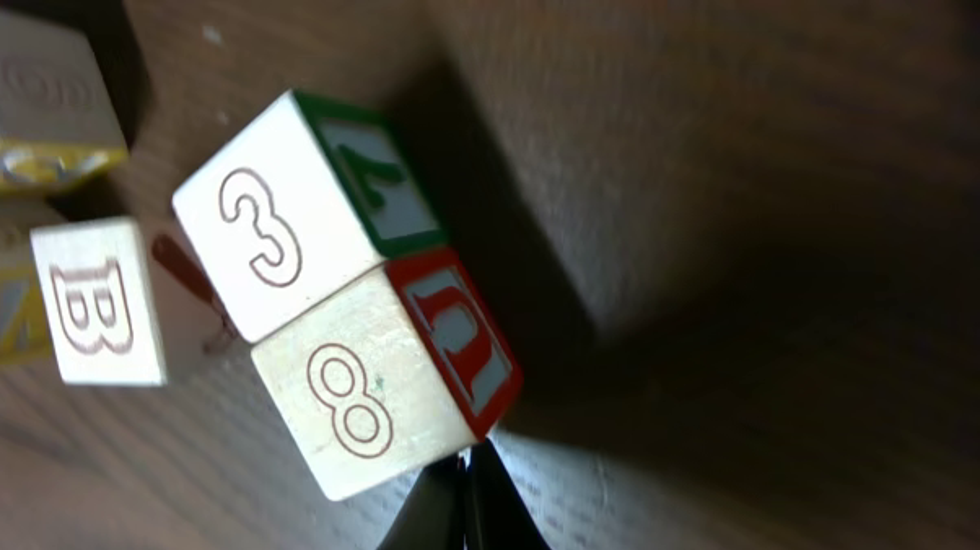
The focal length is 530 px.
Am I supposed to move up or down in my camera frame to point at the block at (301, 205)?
Up.

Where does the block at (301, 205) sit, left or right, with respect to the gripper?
Left.

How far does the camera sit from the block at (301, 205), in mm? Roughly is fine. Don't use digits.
Seventy-eight millimetres.

